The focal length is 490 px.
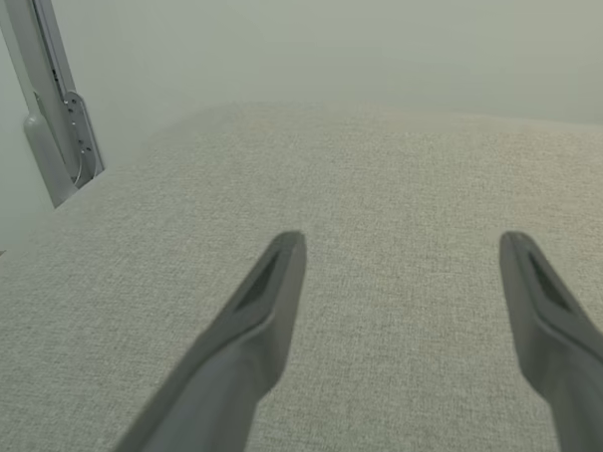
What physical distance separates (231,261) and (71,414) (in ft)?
0.368

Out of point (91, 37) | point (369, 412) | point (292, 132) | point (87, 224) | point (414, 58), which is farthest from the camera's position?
point (91, 37)

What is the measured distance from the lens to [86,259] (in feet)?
1.071

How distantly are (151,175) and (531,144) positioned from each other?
325 mm

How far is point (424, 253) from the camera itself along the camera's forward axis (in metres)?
0.291

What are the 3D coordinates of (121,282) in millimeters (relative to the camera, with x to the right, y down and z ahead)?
(-101, 32, 302)

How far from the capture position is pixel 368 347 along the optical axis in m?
0.241

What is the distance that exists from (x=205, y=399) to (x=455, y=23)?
77.7 centimetres

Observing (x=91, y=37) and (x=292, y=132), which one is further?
(x=91, y=37)

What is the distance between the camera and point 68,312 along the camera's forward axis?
0.945ft

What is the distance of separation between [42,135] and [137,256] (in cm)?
63.9

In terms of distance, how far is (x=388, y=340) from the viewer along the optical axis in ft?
0.794

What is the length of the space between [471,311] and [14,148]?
2.559ft

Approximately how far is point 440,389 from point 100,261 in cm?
21.9

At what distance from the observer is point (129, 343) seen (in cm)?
26.3

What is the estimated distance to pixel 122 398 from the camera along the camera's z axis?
0.780 feet

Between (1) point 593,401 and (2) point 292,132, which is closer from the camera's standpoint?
(1) point 593,401

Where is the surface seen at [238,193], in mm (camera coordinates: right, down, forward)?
(-43, -25, 371)

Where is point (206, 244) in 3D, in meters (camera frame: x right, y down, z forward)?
(-0.057, 0.011, 0.322)

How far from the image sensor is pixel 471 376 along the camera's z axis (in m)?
0.220

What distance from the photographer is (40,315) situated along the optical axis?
0.289m

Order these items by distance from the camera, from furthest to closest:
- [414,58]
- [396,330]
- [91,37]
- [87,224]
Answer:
1. [91,37]
2. [414,58]
3. [87,224]
4. [396,330]
